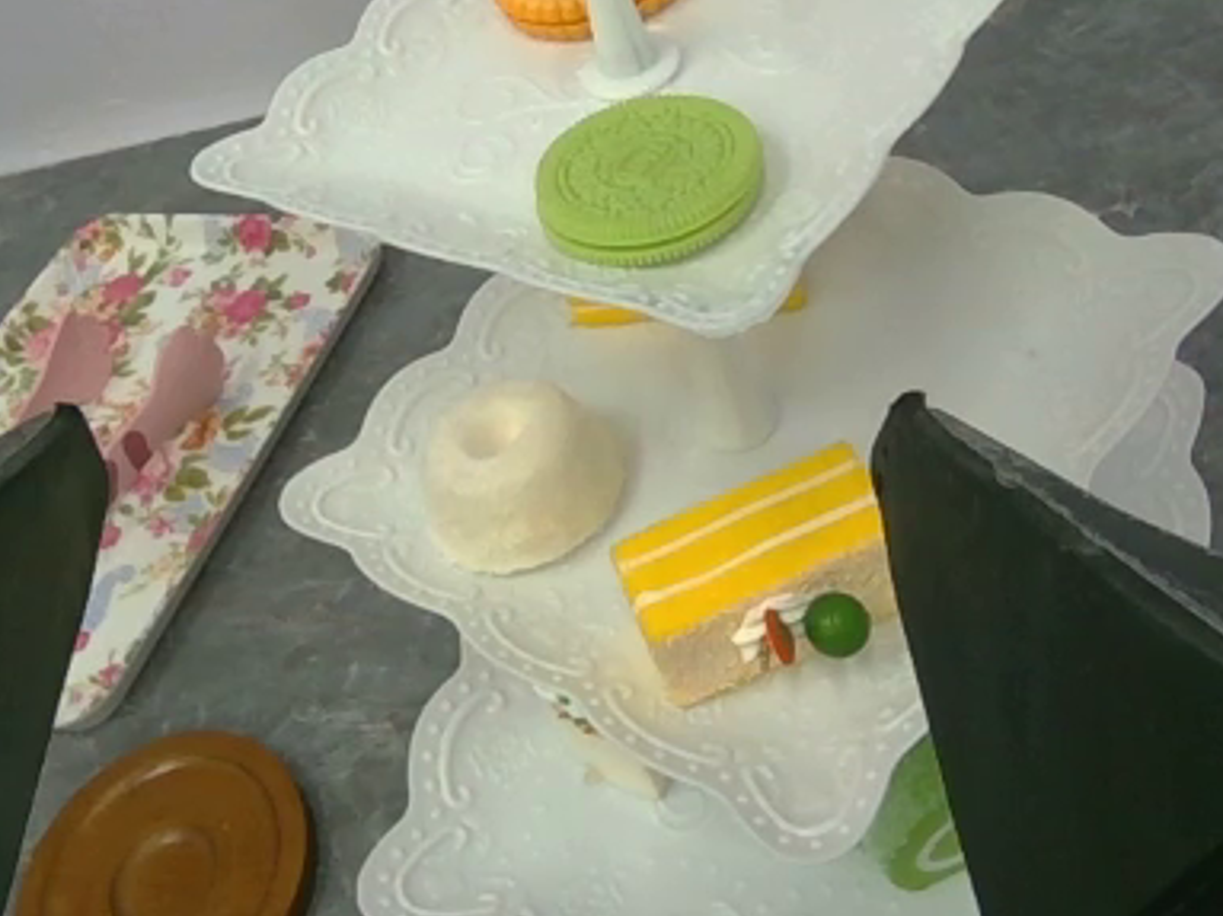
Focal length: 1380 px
(1) Is the green cookie more than 6 cm wide from edge to edge? True or false?
Solution: false
(2) To get to the yellow slice, what vertical direction in the photo does the green cookie need to move in?
Solution: down
